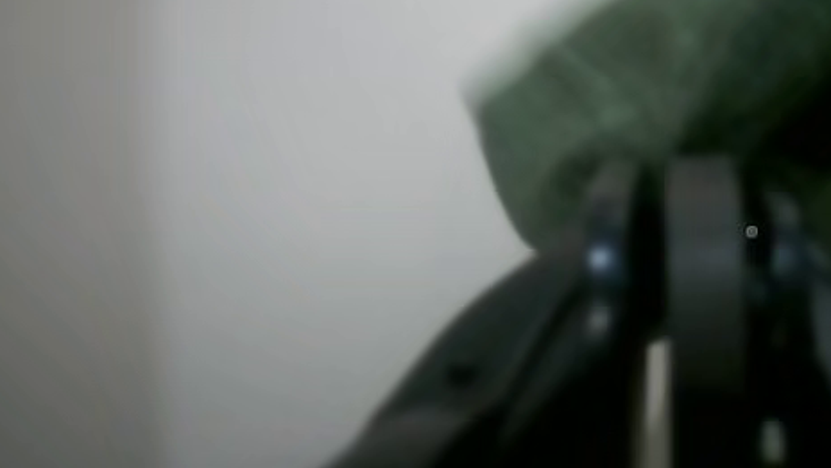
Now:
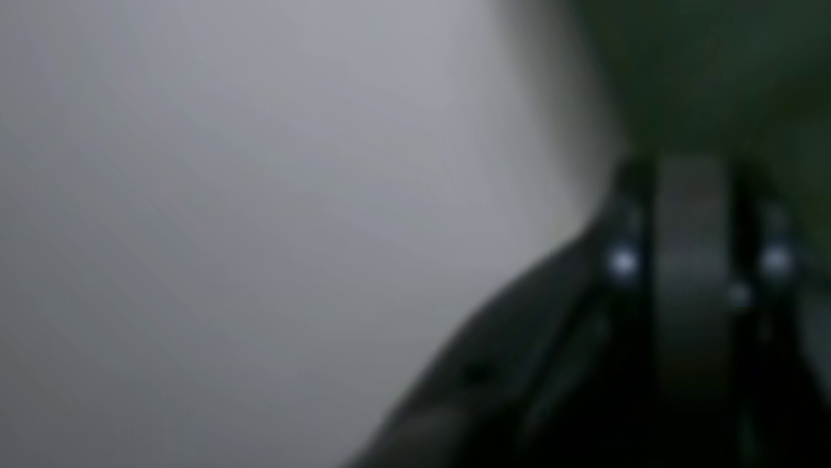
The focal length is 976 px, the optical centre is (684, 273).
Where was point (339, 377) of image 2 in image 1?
out of view
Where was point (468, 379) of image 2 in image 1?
on the gripper
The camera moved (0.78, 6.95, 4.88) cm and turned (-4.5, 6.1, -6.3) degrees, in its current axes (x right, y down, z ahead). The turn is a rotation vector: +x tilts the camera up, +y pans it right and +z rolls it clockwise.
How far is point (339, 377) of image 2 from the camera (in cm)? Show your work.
In image 1: out of view, so can't triangulate
Depth ~ 22.6 cm
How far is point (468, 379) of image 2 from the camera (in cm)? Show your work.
In image 1: it moves with the camera, so can't triangulate
Depth ~ 8.6 cm
